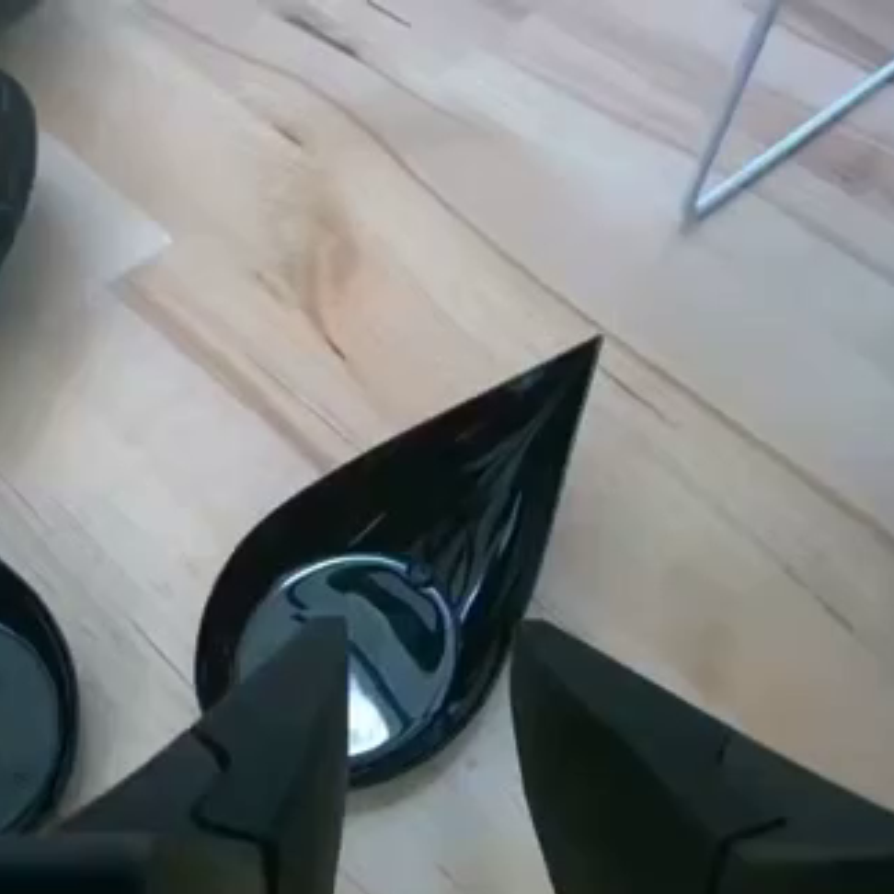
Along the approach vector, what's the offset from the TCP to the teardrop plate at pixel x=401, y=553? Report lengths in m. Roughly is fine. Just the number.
0.06
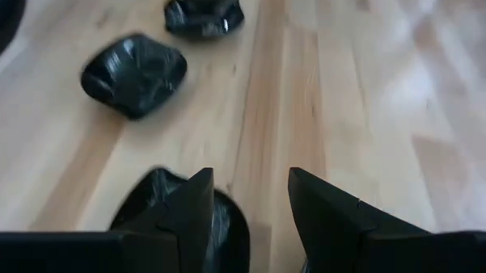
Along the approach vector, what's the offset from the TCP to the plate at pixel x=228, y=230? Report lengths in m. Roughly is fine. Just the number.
0.03
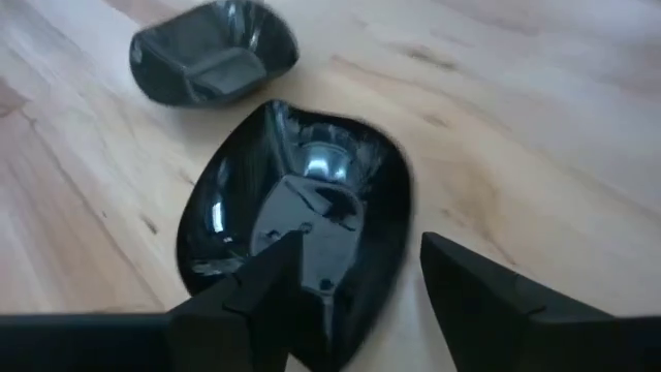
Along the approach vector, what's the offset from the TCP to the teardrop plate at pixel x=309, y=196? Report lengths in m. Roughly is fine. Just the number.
0.03
